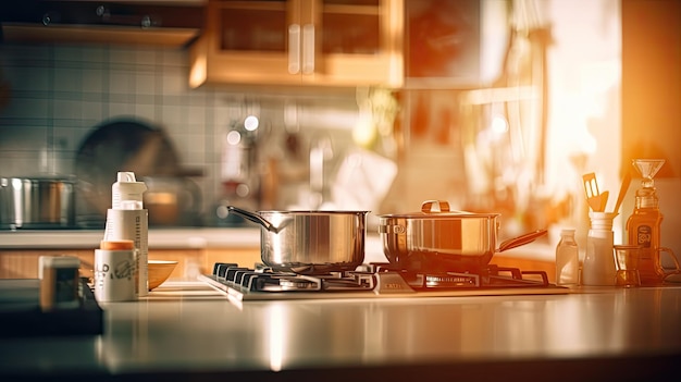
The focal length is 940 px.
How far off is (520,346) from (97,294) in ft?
2.42

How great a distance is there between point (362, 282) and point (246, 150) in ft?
8.53

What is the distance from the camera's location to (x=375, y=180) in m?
4.30

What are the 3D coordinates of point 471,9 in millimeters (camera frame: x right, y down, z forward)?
(602, -834, 4309)

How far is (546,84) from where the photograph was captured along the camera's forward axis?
3.56 m

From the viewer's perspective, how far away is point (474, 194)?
4266 mm

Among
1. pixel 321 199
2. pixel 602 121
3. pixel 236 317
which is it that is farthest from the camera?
pixel 321 199

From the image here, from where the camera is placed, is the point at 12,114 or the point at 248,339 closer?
the point at 248,339

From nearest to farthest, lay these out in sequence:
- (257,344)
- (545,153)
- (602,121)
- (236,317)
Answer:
1. (257,344)
2. (236,317)
3. (602,121)
4. (545,153)

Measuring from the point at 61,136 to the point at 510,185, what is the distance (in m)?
1.95

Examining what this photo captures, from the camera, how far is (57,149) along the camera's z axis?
4.07 m

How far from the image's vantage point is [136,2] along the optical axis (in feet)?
12.3

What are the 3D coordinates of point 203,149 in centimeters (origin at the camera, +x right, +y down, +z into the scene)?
(-62, -19, 423)

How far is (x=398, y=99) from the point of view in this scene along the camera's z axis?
14.0 feet

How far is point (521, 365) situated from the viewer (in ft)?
3.28

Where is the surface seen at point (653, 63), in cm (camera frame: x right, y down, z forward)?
(90, -37, 271)

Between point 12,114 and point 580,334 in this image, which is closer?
point 580,334

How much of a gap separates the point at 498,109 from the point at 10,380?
3369 millimetres

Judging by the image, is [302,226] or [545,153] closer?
[302,226]

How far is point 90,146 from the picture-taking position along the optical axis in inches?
161

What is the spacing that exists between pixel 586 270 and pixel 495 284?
0.24 m

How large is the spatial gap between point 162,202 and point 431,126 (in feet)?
4.20

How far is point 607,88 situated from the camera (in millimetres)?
2969
